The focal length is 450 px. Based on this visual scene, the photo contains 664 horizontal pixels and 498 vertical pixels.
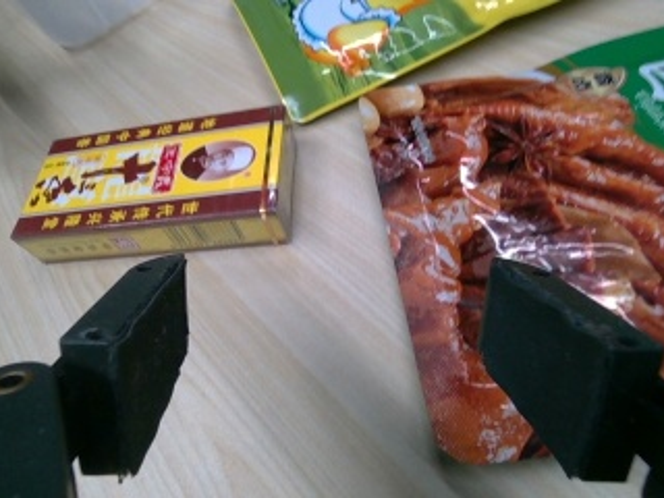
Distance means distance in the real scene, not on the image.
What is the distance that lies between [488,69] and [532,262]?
0.368 feet

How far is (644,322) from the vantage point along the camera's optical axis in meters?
0.14

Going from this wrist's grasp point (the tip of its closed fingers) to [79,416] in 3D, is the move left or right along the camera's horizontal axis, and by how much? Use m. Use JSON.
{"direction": "left", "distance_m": 0.035}

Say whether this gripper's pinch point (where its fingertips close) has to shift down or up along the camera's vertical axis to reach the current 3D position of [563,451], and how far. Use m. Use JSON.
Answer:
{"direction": "down", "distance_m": 0.026}

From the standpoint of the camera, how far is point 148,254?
0.19 m

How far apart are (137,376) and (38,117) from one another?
272mm

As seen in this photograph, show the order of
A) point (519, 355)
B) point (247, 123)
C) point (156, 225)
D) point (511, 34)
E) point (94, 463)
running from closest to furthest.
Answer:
point (94, 463), point (519, 355), point (156, 225), point (247, 123), point (511, 34)

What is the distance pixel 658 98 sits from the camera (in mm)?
183

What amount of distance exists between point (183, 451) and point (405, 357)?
0.269ft

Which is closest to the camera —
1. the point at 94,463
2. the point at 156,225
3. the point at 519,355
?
the point at 94,463

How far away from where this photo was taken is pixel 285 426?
0.15 meters

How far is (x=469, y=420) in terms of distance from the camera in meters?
0.14

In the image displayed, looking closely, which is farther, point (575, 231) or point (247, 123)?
point (247, 123)

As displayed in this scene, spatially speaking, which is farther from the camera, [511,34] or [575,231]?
[511,34]

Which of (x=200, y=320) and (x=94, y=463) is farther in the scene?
(x=200, y=320)

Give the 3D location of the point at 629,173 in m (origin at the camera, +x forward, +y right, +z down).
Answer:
(0.167, 0.103, -0.027)

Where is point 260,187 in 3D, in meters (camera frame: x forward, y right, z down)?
(0.172, -0.028, -0.024)

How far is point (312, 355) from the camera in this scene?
16.0 centimetres

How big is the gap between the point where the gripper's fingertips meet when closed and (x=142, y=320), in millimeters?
51

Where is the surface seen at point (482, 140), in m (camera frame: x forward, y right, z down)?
(0.185, 0.059, -0.043)

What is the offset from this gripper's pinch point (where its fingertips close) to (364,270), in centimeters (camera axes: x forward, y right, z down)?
(6.2, 1.4, 0.2)

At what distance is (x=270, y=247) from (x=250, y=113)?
6.1cm

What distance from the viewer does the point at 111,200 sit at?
0.18 m

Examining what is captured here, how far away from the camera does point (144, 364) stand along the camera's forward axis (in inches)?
2.83

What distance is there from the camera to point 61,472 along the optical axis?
0.04 m

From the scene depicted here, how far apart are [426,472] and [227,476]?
0.205ft

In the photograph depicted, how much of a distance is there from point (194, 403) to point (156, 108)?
17.2cm
